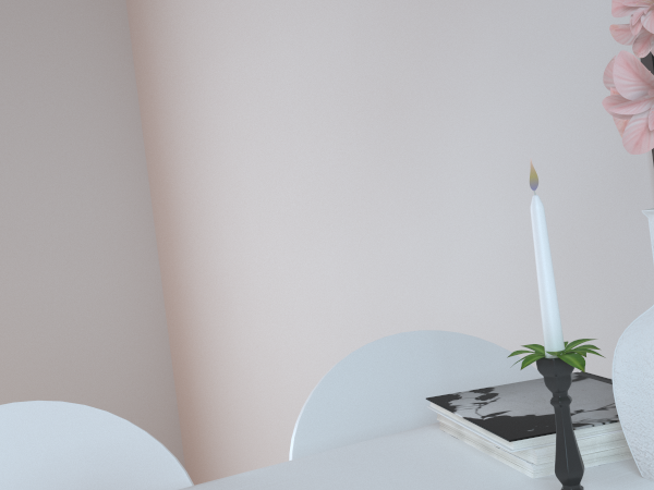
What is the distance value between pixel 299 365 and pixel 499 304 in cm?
87

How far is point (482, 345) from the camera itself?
1.36 meters

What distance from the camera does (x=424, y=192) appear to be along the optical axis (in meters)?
1.89

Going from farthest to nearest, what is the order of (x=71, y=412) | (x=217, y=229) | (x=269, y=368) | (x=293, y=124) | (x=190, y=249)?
(x=190, y=249) > (x=217, y=229) > (x=269, y=368) > (x=293, y=124) > (x=71, y=412)

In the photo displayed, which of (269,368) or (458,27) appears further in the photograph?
(269,368)

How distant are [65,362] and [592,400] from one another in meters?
2.46

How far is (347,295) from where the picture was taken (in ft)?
7.26

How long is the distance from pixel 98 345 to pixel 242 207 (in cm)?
90

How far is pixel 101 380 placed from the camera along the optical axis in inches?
128

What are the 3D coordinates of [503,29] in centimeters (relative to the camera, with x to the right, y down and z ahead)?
(30, -36, 162)

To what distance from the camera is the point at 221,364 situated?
2.96 meters

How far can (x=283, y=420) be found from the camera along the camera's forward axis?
261cm

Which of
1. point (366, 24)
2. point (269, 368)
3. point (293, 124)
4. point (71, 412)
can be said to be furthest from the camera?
point (269, 368)

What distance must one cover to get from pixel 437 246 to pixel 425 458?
87 cm

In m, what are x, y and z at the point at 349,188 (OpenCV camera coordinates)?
(0.05, -0.12, 2.14)

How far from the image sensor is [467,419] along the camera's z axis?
3.35ft

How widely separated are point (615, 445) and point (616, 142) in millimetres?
627

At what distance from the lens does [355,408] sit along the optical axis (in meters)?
1.27

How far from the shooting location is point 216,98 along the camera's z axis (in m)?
2.74

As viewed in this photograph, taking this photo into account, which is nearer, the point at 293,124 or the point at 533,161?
the point at 533,161

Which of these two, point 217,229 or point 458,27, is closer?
point 458,27

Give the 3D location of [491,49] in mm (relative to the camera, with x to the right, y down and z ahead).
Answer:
(283, -338, 1657)

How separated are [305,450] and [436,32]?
35.4 inches
